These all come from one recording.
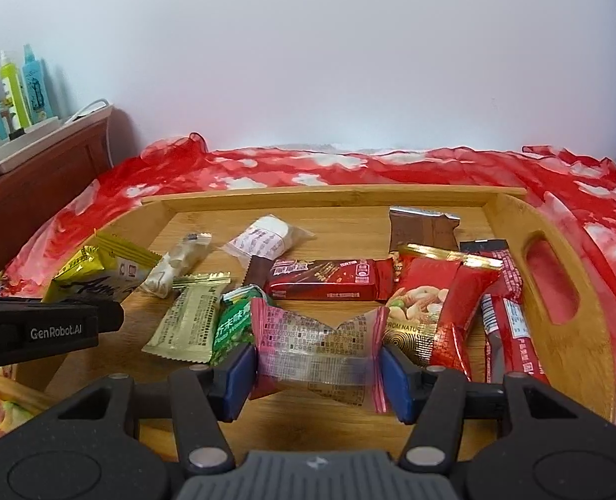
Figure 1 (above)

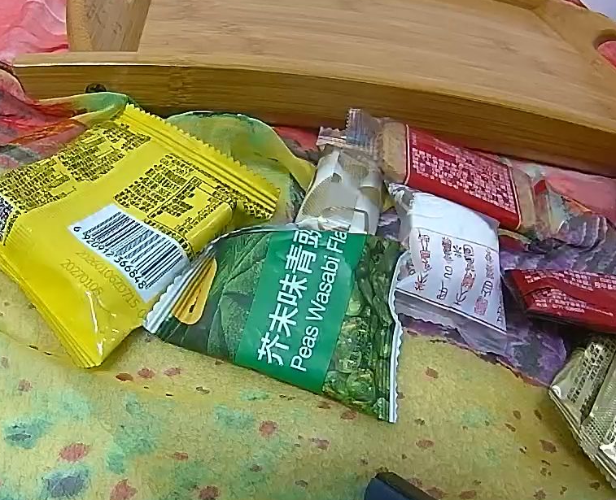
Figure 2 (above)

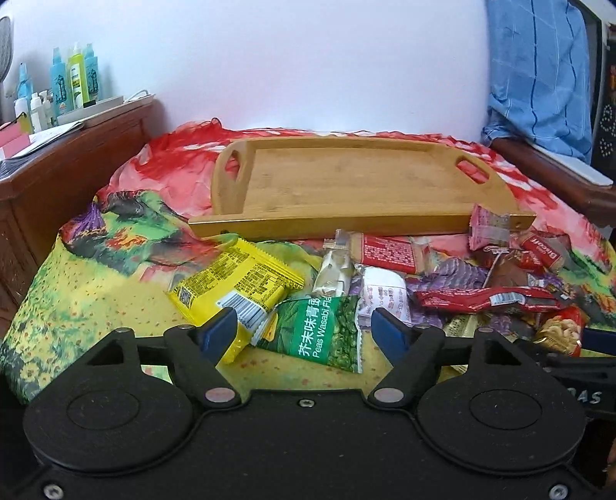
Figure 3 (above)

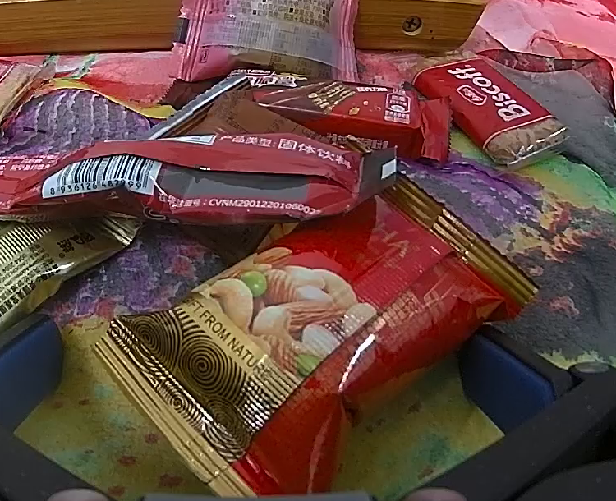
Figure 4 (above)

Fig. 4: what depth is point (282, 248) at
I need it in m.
0.131 metres

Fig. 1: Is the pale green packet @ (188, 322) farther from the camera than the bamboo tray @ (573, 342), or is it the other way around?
the pale green packet

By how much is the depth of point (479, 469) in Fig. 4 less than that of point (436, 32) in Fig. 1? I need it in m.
0.399 metres

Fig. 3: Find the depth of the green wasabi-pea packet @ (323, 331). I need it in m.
0.167 metres

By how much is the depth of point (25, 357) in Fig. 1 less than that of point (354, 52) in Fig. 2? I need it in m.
0.177 metres

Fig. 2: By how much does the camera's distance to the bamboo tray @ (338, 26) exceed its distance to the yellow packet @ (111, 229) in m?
0.151 metres

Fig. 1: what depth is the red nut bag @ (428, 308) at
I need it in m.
0.166 metres

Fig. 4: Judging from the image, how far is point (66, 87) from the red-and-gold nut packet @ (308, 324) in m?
0.133 metres

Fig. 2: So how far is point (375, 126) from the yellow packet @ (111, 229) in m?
0.110 metres

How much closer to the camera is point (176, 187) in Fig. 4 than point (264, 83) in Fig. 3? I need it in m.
0.506 metres

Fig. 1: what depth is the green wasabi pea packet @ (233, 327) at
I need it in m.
0.194 metres

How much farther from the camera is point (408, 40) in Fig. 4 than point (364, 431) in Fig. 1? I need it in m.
0.083 metres

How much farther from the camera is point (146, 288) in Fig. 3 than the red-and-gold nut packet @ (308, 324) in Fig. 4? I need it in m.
0.090 metres

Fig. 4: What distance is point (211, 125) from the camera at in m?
0.175 metres

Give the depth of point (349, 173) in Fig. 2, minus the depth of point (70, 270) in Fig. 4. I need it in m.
0.054 metres

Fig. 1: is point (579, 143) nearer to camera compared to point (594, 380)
no

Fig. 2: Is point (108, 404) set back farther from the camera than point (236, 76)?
no

